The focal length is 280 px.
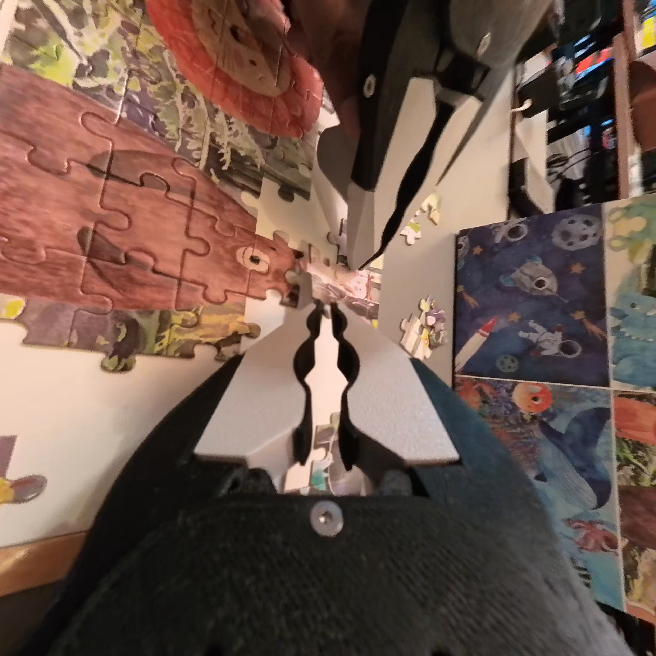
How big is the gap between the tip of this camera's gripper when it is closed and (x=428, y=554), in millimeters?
120

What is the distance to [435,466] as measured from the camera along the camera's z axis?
63 mm

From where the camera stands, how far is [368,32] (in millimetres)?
90

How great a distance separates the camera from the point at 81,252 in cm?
10.3

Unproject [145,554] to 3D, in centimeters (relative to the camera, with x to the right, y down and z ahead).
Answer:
(-3.0, 3.7, 4.5)

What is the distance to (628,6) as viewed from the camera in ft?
4.59

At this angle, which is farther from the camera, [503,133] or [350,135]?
[503,133]

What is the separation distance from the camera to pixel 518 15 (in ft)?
0.34

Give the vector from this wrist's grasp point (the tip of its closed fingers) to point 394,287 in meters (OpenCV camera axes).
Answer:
(0.054, -0.018, 0.071)

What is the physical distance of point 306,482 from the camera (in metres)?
0.16

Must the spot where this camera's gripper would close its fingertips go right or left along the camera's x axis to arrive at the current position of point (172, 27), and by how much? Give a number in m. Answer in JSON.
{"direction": "left", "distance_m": 0.071}

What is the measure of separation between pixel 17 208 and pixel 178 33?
10.8cm

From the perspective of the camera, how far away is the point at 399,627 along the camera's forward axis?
0.127 feet

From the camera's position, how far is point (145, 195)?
0.385 feet

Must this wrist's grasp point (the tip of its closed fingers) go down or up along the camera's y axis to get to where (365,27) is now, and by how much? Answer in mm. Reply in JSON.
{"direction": "up", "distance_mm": 85}

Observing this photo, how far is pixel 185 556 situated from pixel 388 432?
0.155 feet

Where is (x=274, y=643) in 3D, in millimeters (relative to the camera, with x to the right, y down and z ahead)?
(-7, 43, 37)

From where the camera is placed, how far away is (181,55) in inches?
5.05

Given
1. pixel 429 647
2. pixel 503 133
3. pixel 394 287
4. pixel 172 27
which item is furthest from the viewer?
pixel 503 133

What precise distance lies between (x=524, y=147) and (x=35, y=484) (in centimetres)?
65.1

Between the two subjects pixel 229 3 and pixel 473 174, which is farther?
pixel 473 174

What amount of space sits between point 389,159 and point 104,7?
0.425 ft

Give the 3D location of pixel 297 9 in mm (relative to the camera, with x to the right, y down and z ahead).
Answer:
(-12, -124, 107)

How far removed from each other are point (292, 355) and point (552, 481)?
10.11 inches

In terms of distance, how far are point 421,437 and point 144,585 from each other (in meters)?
0.06

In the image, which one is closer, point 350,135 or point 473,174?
point 350,135

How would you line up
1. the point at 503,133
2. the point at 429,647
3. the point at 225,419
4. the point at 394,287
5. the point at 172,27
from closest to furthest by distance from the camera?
the point at 429,647 < the point at 225,419 < the point at 172,27 < the point at 394,287 < the point at 503,133
